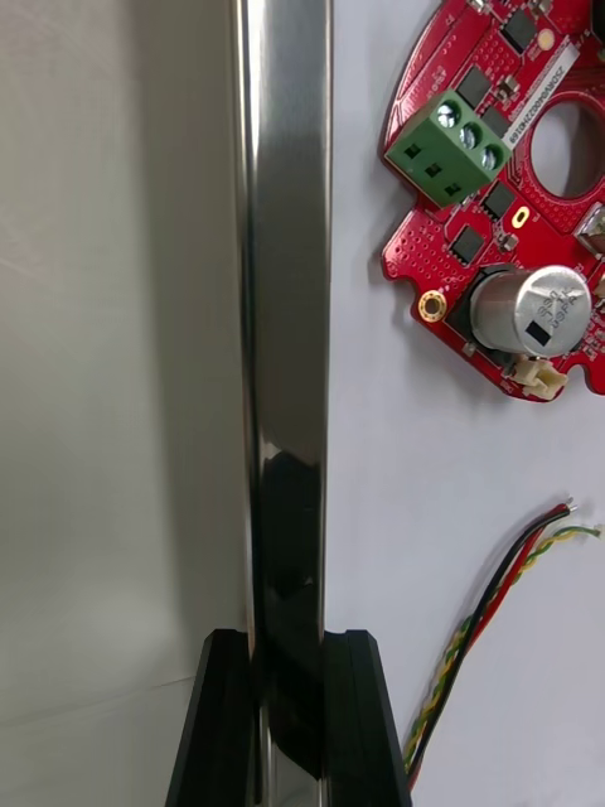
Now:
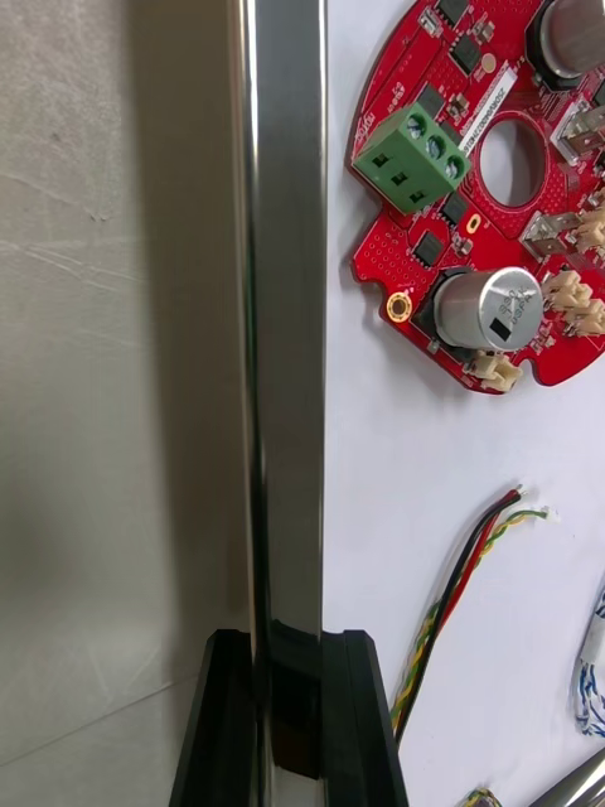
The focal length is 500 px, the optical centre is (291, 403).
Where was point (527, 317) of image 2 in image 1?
moved
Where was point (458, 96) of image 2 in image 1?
moved
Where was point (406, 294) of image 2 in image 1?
moved
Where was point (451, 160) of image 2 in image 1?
moved
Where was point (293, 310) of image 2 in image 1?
moved
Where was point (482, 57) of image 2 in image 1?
moved
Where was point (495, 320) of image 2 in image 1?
moved
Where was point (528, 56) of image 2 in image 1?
moved
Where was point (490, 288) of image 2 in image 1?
moved
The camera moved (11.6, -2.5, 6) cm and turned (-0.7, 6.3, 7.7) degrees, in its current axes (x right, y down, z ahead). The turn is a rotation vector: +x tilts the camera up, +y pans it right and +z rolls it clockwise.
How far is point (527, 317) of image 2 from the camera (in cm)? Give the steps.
Match in image 1: it moved, so can't triangulate
Depth by eye ~ 9.3 cm
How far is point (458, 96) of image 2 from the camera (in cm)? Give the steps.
Match in image 1: it moved, so can't triangulate
Depth by eye ~ 9.8 cm
